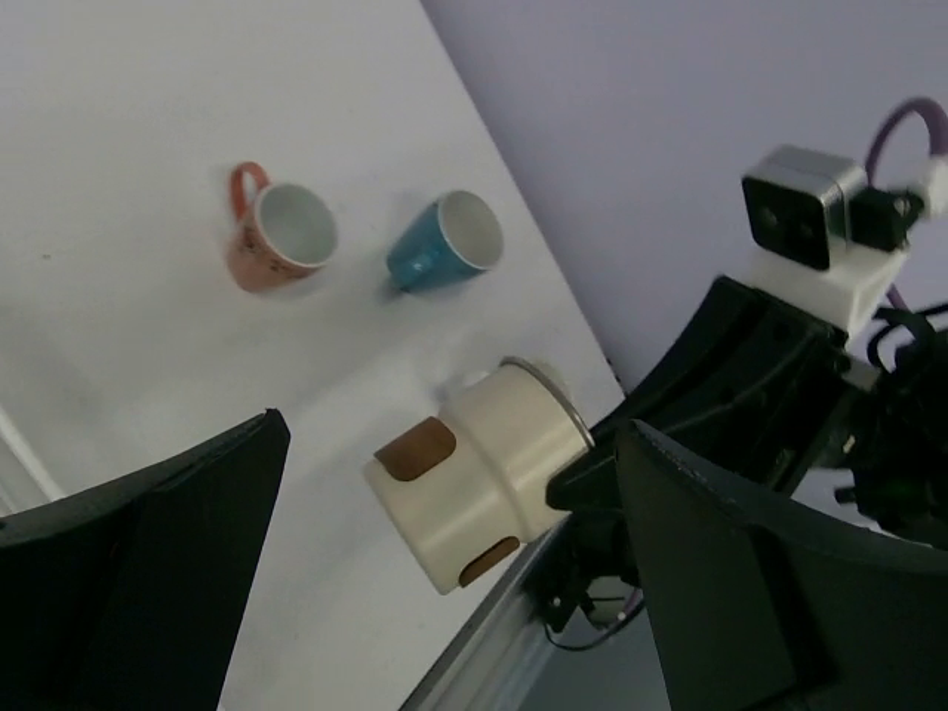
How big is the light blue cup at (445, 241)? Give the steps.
Actual size ≈ 11.5 cm
Edges: (390, 270), (495, 217)
Apparent size = √((495 - 390)² + (270 - 217)²) = 118 px
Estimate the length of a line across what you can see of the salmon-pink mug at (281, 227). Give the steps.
Actual size ≈ 7.1 cm
Edges: (238, 226), (335, 229)
Apparent size = √((335 - 238)² + (229 - 226)²) = 97 px
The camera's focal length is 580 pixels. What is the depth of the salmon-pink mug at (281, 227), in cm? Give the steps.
Distance from the camera = focal length × actual size / apparent size = 580 × 7.1 / 97 = 42.5 cm
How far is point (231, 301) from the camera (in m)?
0.468
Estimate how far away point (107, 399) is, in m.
0.390
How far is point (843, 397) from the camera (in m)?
0.227
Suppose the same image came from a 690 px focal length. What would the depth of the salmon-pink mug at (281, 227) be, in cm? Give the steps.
Distance from the camera = focal length × actual size / apparent size = 690 × 7.1 / 97 = 50.5 cm
